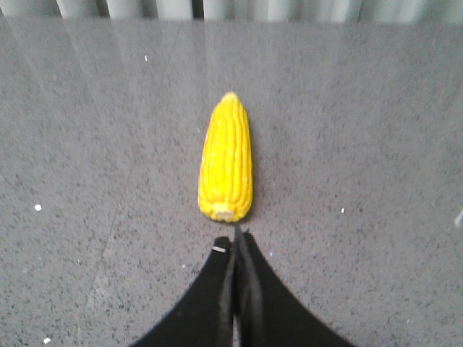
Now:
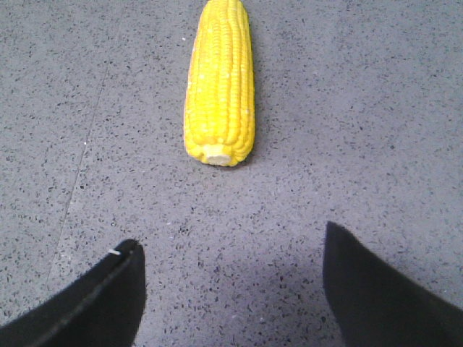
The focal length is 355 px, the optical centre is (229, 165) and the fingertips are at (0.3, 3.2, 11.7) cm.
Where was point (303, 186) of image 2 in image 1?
[291, 239]
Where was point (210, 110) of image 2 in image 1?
[219, 178]
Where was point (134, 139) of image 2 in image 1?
[157, 202]
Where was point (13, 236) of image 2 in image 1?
[58, 275]
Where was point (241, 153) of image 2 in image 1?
[242, 210]
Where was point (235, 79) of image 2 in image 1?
[238, 156]
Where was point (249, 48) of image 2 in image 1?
[248, 135]
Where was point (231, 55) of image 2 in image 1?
[235, 139]
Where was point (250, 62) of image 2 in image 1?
[249, 146]
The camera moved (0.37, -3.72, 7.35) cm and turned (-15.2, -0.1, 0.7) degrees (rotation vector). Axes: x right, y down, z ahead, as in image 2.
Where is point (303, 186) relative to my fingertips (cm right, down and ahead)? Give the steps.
In image 1: (291, 239)
Lens distortion: small
Without the rotation = (291, 239) rotated by (15.2, 0.1, -0.7) degrees = (291, 143)
Disparity in y = 143 - 186 = -43 px
Pixels from centre = 143 - 165 = -22 px
Depth = (focal length * move down - pixels from centre * move ahead) / disparity = (355 * (-3.72) - (-22) * 7.35) / (-43) = (-1320.6 - (-161.7)) / (-43) = -1158.9 / (-43) = 27.0 cm
Right of the camera = (x - centre x) * depth / focal length = (303 - 229) * 27.0 / 355 = 5.6 cm
Down from the camera = (y - centre y) * depth / focal length = (186 - 165) * 27.0 / 355 = 1.6 cm
From the fingertips = (right, down, depth) - fingertips = (5.6, 1.6, 27.0) - (0.3, 3.2, 11.7) = (5.3, -1.6, 15.3) cm
Would the fingertips close on that exact spot? no
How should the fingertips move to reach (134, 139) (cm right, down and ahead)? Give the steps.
In image 1: (157, 202)
Lens distortion: small
Without the rotation = (157, 202) rotated by (15.2, 0.1, -0.7) degrees = (157, 108)
Disparity in y = 108 - 139 = -31 px
Pixels from centre = 108 - 165 = -57 px
Depth = (focal length * move down - pixels from centre * move ahead) / disparity = (355 * (-3.72) - (-57) * 7.35) / (-31) = (-1320.6 - (-418.95)) / (-31) = -901.65 / (-31) = 29.1 cm
Right of the camera = (x - centre x) * depth / focal length = (134 - 229) * 29.1 / 355 = -7.8 cm
Down from the camera = (y - centre y) * depth / focal length = (139 - 165) * 29.1 / 355 = -2.1 cm
From the fingertips = (right, down, depth) - fingertips = (-7.8, -2.1, 29.1) - (0.3, 3.2, 11.7) = (-8.1, -5.3, 17.4) cm
Would the fingertips close on that exact spot? no
